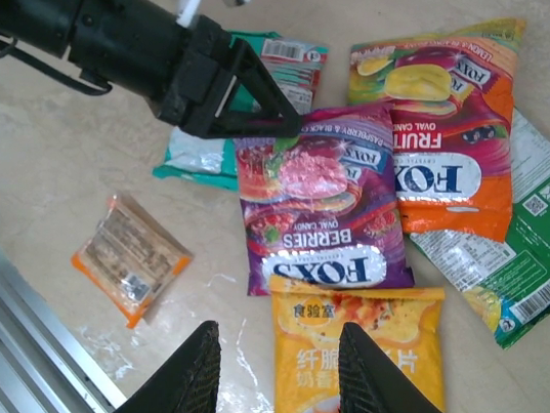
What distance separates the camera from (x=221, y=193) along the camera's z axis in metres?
0.369

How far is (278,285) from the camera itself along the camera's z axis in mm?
322

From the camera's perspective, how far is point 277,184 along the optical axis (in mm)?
313

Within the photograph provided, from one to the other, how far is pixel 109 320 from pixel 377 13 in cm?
37.5

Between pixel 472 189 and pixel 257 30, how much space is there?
0.804 ft

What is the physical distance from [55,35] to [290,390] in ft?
0.939

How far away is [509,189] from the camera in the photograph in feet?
0.906

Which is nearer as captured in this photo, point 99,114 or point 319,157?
point 319,157

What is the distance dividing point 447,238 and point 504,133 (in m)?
0.085

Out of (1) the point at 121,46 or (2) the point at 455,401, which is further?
(2) the point at 455,401

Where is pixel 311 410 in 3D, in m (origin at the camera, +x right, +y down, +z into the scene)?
(0.028, 0.156, 0.307)

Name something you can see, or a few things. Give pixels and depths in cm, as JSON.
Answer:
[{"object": "purple packet", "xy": [321, 204], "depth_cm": 30.3}]

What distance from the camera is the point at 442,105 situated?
299mm

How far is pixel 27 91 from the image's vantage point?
0.431 metres

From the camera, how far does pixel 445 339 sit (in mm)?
314

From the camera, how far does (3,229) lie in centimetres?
41.1

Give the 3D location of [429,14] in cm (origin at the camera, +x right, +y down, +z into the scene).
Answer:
(13.8, -17.1, 35.6)

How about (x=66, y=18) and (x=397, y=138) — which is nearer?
(x=66, y=18)
